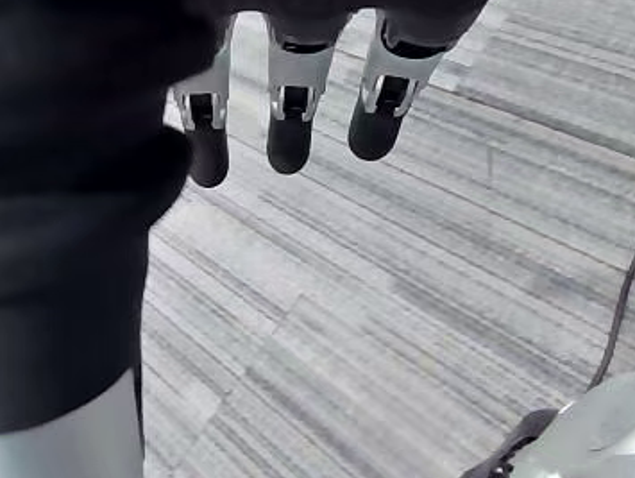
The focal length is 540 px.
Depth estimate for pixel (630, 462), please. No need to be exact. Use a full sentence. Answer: In this image, the depth of pixel (630, 462) is roughly 0.22 m.
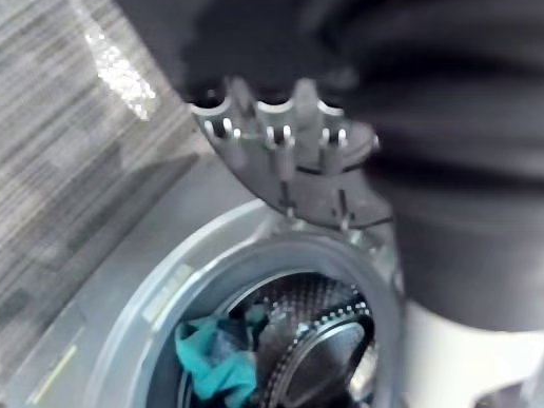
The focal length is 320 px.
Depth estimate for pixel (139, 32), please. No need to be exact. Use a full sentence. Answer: In this image, the depth of pixel (139, 32) is roughly 0.09 m.
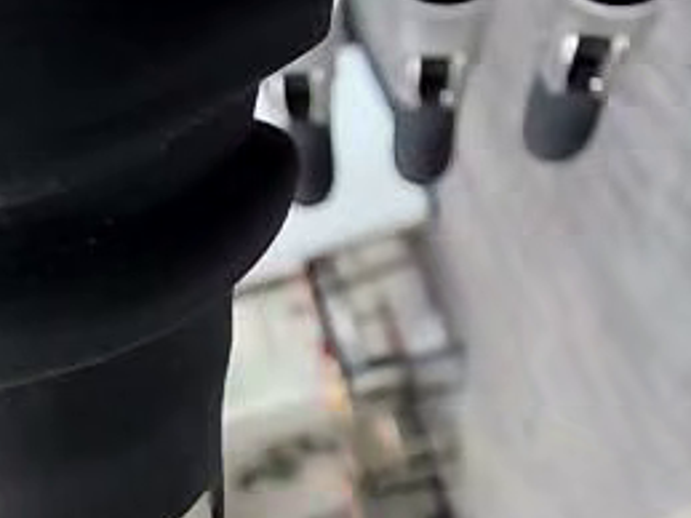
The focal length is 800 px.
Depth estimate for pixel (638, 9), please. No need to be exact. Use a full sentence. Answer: In this image, the depth of pixel (638, 9) is roughly 0.13 m.
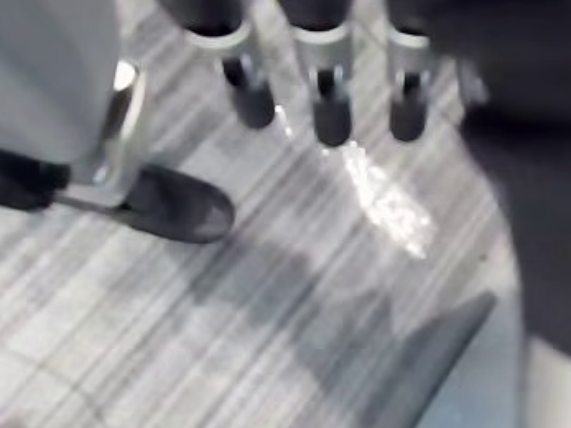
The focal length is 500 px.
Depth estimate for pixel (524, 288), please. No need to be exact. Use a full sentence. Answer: In this image, the depth of pixel (524, 288) is roughly 0.06 m.
